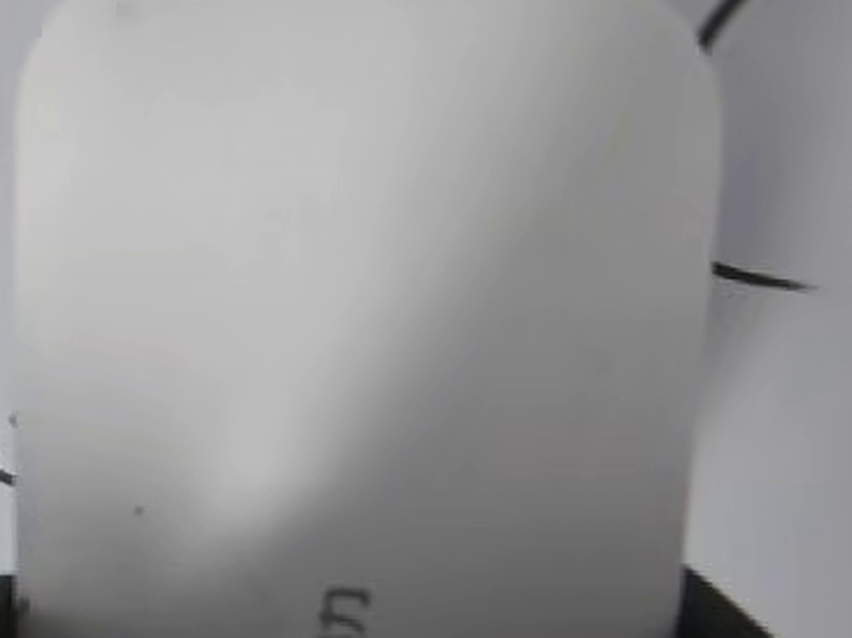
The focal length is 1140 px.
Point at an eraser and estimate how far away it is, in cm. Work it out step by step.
Location: (352, 422)
Opposite edges: (17, 479), (687, 479)
Size in pixels = 687 - 17 = 670 px
True size ~ 6.0 cm
Depth = focal length * true size / size in pixels = 1140 * 6.0 / 670 = 10.2 cm
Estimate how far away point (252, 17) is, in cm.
9.7
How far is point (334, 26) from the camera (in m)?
0.097
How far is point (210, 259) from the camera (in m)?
0.100
